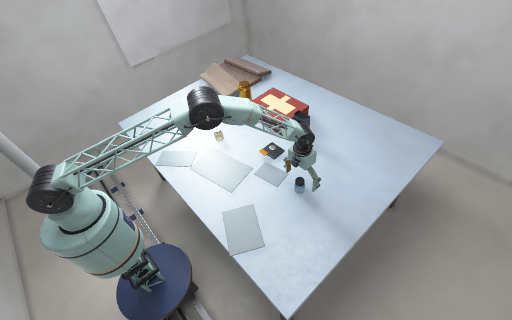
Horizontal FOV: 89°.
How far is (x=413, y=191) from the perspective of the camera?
2.214 m

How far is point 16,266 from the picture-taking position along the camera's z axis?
7.031 feet

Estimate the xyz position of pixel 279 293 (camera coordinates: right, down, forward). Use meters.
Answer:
(0.104, 0.588, 1.147)

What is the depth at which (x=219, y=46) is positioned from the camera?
3.434m

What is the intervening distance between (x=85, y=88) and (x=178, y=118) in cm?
237.3

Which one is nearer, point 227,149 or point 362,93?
point 227,149

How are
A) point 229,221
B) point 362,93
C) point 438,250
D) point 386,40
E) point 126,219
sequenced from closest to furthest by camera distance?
1. point 126,219
2. point 229,221
3. point 438,250
4. point 386,40
5. point 362,93

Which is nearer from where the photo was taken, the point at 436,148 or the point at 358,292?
the point at 436,148

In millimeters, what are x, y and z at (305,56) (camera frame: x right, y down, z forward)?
(582, -1217, 3061)

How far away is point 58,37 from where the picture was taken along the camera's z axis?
2299 mm

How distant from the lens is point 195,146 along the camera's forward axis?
6.020 ft

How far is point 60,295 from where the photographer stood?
196.9cm

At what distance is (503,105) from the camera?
1.890 metres

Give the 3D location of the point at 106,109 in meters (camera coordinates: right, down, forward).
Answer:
(-1.657, -0.560, 2.885)

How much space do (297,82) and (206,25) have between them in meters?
1.633

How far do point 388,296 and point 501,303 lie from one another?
2.179 feet

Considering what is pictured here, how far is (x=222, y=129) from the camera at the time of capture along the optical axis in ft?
6.311

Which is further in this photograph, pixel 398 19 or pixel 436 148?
pixel 398 19

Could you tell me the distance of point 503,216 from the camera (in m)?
1.986

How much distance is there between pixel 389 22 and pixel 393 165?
135.8cm

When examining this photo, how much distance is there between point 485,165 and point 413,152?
1192mm

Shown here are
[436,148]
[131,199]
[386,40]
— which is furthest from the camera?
[131,199]

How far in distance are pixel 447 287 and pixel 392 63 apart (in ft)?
5.943
